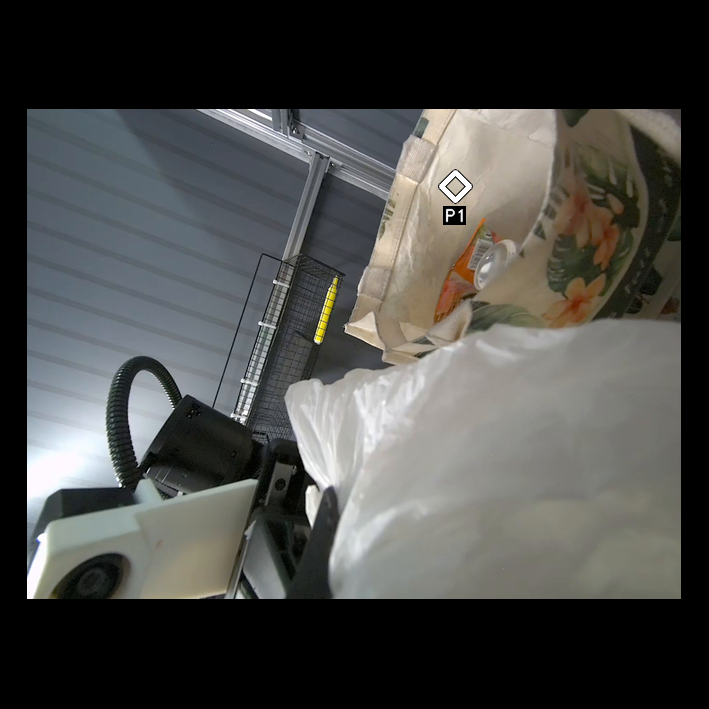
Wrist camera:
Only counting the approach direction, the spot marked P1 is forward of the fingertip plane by 12.9 inches.
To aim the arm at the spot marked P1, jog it 5.7 inches to the right and 3.7 inches up.
